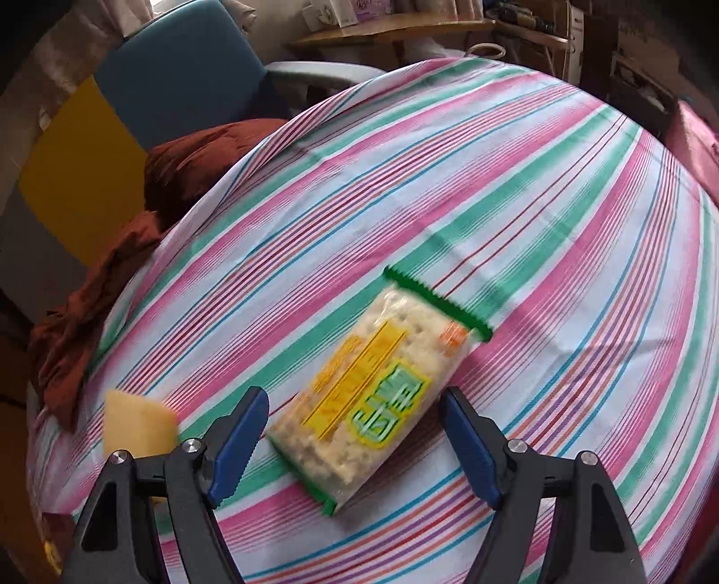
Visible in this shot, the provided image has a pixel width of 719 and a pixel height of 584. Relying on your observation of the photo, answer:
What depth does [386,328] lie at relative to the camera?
0.11 m

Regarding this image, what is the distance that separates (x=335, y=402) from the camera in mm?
109

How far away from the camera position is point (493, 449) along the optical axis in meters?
0.07

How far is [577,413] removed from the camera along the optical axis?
0.309 ft

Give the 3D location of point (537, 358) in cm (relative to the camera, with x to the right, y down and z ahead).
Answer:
(9.0, 2.2, 11.2)

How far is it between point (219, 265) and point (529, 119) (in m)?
0.31

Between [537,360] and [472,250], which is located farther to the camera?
[472,250]

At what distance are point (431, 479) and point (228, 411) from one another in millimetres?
116

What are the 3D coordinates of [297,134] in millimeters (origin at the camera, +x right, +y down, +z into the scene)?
(-52, -167, 215)

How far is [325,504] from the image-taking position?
10.2 centimetres

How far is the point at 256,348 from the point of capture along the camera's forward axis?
153 millimetres

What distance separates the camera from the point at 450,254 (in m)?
0.14

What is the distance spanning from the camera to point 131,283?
20.0 cm

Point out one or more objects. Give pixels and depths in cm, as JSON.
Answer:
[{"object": "cracker packet", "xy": [382, 387], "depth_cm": 10.5}, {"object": "striped cloth", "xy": [517, 189], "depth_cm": 15.0}]

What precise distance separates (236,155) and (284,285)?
28.9 cm

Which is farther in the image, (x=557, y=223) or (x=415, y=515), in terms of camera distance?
(x=557, y=223)

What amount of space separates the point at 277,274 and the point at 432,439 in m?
0.13

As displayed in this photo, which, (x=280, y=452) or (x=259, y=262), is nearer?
(x=280, y=452)
